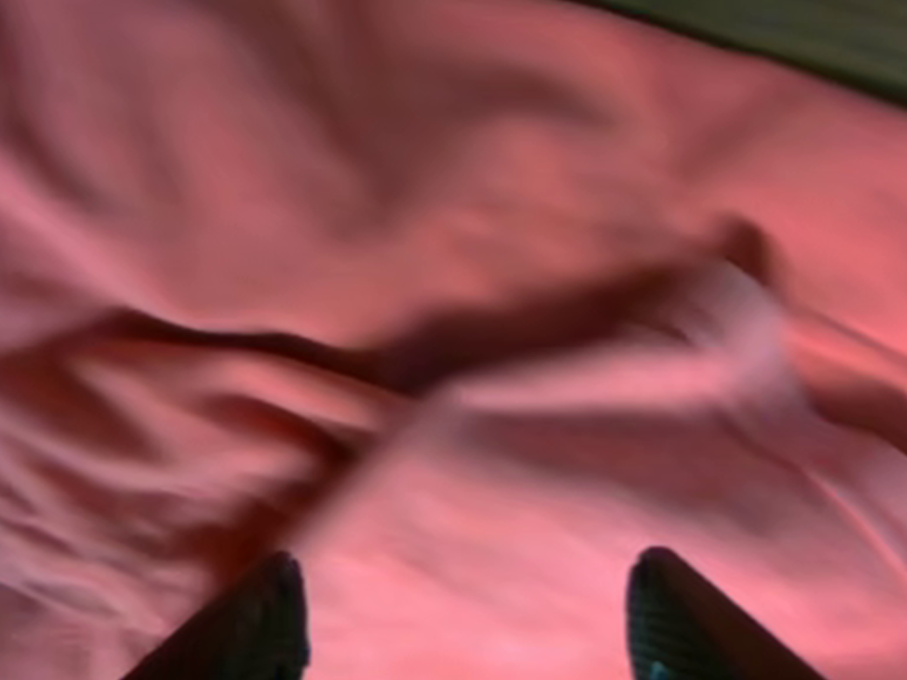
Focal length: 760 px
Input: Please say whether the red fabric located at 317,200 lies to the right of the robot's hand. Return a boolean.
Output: False
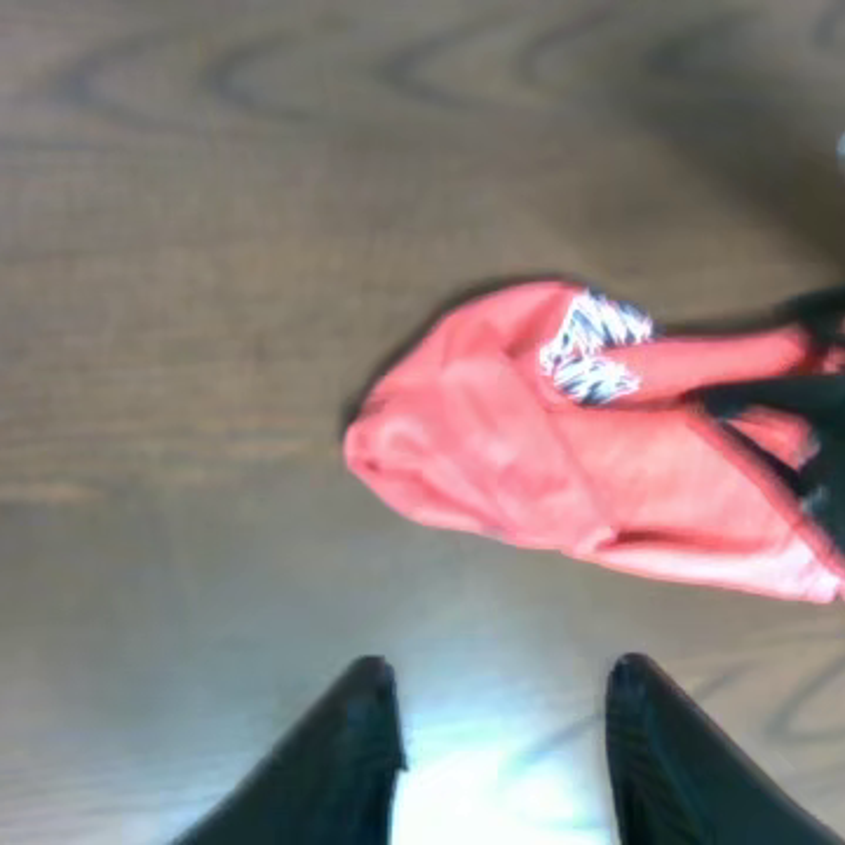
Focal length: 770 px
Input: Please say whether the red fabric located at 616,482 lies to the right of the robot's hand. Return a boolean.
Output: True
